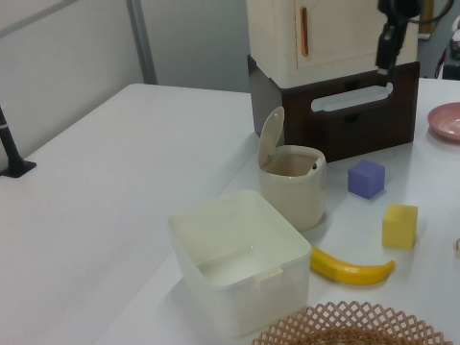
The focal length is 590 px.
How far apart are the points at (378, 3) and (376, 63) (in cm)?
9.8
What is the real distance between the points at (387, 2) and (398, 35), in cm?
6.0
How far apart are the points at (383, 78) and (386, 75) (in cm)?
0.8
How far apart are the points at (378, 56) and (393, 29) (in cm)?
4.9
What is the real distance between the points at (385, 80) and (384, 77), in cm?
1.1
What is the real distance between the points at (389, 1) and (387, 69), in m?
0.12
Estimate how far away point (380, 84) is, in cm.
105.8
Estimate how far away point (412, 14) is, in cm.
97.4
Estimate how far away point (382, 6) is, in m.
0.98
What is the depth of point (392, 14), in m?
0.97
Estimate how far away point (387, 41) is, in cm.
97.2
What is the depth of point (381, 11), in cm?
98.3
